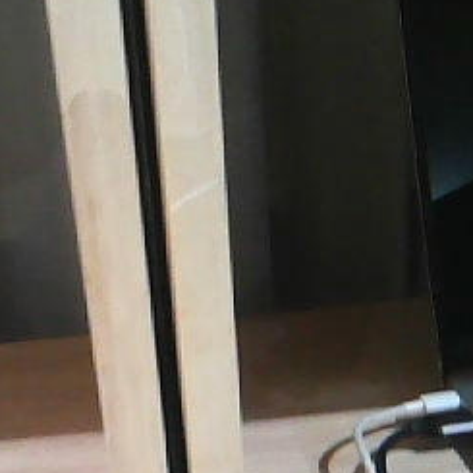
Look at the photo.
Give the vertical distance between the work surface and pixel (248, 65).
It's 14 cm up.
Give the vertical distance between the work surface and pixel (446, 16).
Its height is 17 cm.
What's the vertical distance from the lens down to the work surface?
It's 25 cm up.
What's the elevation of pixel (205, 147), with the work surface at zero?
It's 18 cm up.
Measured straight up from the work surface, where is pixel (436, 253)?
Its height is 7 cm.
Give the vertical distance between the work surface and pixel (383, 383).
It's 0 cm up.
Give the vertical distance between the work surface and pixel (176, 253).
It's 15 cm up.
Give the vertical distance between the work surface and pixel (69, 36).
It's 22 cm up.
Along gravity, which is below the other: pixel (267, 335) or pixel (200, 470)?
Pixel (267, 335) is lower.
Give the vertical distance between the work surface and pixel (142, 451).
Its height is 9 cm.
